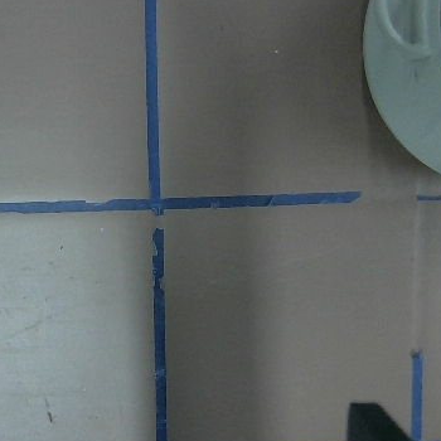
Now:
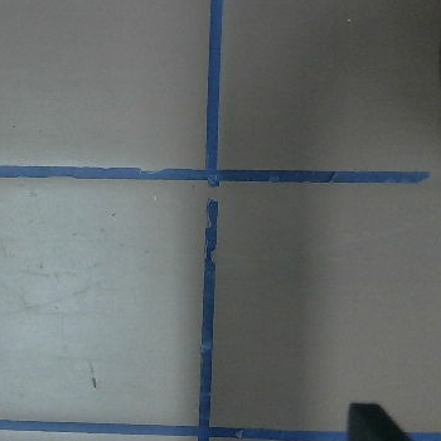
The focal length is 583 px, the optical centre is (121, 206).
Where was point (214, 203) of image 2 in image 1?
[160, 231]
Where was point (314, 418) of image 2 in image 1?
[268, 438]
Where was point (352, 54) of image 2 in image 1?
[281, 84]
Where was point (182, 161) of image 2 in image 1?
[126, 192]
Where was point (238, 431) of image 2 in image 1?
out of view
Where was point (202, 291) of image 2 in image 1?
[152, 319]
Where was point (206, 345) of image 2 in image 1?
[159, 372]
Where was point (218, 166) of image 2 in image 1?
[161, 196]
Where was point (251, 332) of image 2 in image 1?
[202, 355]
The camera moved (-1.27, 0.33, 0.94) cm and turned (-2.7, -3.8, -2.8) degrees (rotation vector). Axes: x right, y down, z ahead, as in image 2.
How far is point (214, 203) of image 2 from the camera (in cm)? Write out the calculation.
Match in image 1: (160, 231)
Lens distortion: small
With the camera's turn undone = (160, 231) rotated by (2.7, 3.8, 2.8) degrees = (198, 206)
Disparity in x = 198 - 214 = -16 px
Pixels from centre = 198 - 121 = 77 px
Depth = (focal length × move right - pixels from centre × move ahead) / disparity = (583 × (-1.27) - 77 × 0.94) / (-16) = (-740.41 - 72.38) / (-16) = -812.79 / (-16) = 50.8 cm
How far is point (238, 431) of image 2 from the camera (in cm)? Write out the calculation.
Match in image 1: out of view, so can't triangulate
Depth ≈ 53.9 cm
